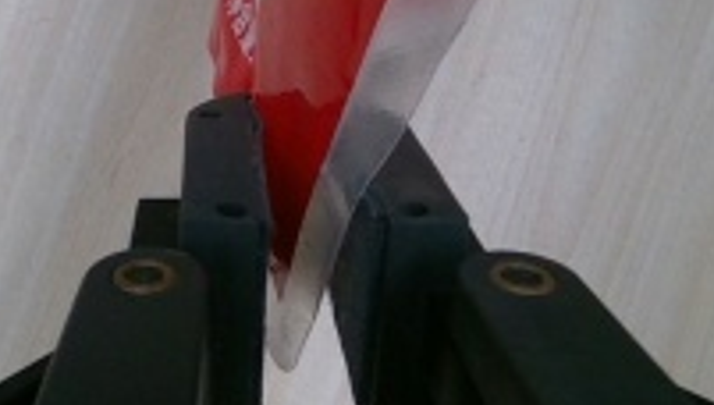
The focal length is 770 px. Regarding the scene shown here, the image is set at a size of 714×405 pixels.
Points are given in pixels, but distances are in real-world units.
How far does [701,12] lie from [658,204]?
5.6 centimetres

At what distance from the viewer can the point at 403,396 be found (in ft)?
0.290

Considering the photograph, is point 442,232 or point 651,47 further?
point 651,47

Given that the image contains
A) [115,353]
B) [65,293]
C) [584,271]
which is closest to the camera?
[115,353]

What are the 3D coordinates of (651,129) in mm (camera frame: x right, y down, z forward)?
(77, -20, 219)

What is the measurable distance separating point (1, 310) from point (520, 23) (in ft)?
0.511

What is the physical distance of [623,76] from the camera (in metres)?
0.220

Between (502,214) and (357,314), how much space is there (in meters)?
0.126

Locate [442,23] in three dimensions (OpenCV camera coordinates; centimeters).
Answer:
(0.8, -1.7, 7.6)

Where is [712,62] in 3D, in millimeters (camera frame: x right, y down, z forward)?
(96, -39, 226)

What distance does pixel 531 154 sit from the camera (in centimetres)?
21.2

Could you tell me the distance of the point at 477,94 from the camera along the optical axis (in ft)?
0.694

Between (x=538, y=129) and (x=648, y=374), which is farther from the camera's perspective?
(x=538, y=129)

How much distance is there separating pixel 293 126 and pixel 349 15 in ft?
0.065

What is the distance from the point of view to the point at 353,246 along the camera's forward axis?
0.297 ft

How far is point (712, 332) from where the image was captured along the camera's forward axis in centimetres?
21.5

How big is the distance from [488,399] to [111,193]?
14.1 cm

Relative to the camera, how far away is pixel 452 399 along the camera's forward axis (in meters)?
0.080

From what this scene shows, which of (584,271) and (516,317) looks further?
(584,271)

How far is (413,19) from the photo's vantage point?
0.075m

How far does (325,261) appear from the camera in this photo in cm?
9.5

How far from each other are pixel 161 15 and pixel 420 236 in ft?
0.454

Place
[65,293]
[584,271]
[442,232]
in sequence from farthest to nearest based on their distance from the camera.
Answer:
1. [584,271]
2. [65,293]
3. [442,232]
